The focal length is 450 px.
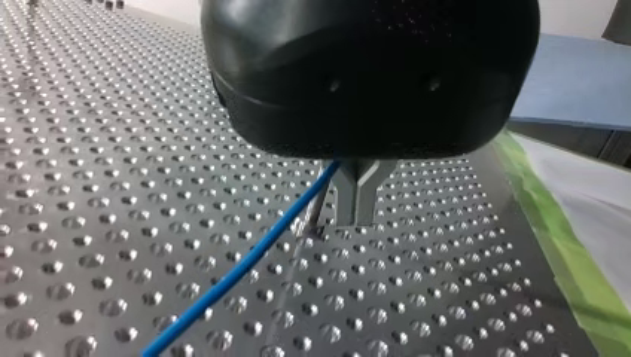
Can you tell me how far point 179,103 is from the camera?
14.55 inches

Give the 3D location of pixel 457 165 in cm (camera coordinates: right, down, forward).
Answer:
(12.8, -2.5, 42.4)

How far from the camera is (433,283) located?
9.34 inches

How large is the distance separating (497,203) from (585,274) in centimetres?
8.8

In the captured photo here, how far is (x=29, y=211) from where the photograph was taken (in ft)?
0.653

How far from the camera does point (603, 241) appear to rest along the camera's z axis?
14.52 inches

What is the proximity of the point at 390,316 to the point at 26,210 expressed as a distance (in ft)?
0.550

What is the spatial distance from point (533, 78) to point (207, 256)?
75.0 cm

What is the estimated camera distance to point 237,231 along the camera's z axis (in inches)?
9.05

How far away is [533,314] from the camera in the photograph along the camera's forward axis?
23.7 cm

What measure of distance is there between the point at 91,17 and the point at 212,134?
13.07 inches

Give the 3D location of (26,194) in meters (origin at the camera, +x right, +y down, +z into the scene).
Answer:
(-0.136, 0.001, 0.210)

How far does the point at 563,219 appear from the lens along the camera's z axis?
1.234ft

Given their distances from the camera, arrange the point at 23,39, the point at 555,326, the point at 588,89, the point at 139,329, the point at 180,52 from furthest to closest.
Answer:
the point at 588,89 > the point at 180,52 > the point at 23,39 > the point at 555,326 > the point at 139,329

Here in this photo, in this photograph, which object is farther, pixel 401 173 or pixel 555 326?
pixel 401 173

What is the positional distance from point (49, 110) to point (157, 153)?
3.17 inches

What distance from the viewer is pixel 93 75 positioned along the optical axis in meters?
0.369

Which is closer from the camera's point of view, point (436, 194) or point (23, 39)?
point (436, 194)

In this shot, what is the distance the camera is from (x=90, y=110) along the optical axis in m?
0.308

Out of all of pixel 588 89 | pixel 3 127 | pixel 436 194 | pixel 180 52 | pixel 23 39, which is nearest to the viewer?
pixel 3 127

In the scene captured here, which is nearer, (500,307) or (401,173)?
(500,307)

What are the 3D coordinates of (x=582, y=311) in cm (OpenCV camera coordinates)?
(14.6, 6.6, 25.3)

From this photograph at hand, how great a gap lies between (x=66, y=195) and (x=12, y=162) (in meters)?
0.040
